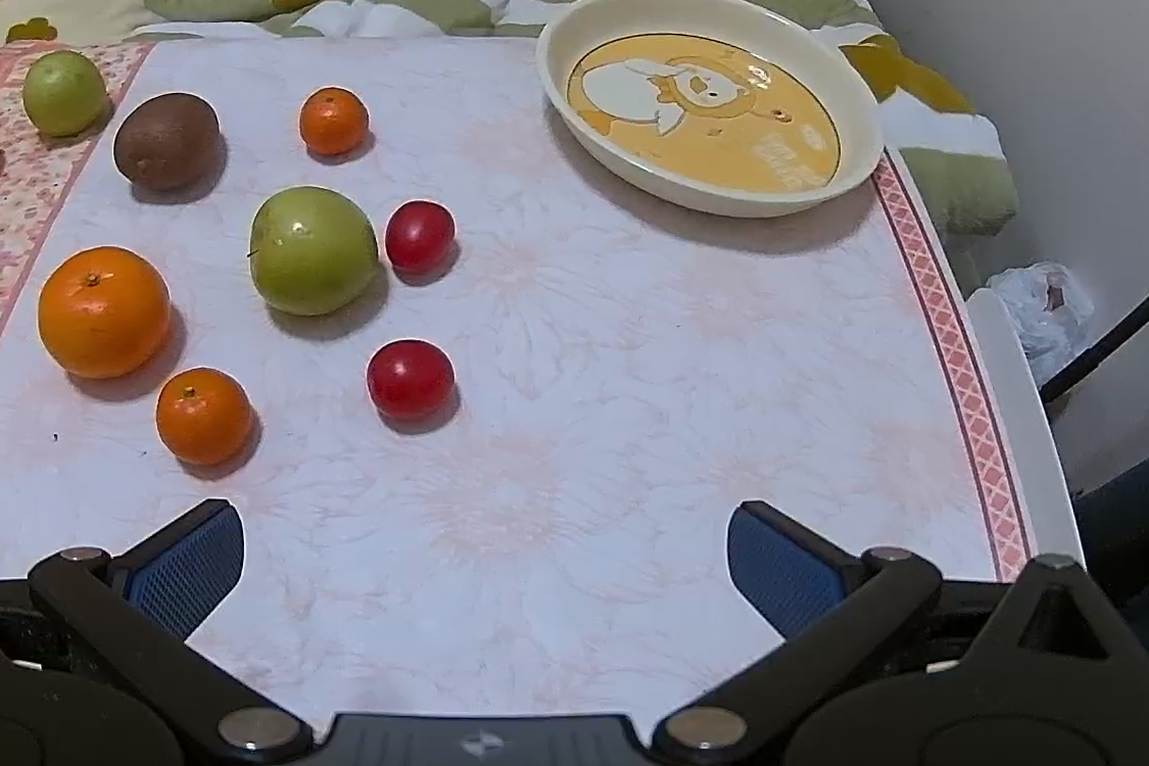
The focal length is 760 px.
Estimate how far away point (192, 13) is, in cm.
79.5
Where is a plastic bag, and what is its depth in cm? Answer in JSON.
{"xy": [1050, 309], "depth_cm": 68.2}
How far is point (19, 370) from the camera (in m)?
0.308
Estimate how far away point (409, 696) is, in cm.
23.7
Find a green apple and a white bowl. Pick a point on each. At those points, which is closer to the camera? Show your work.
Green apple: pixel (313, 249), depth ≈ 30.0 cm
White bowl: pixel (648, 9), depth ≈ 45.1 cm
Compare the depths: 30.0 < 45.1
Closer: green apple
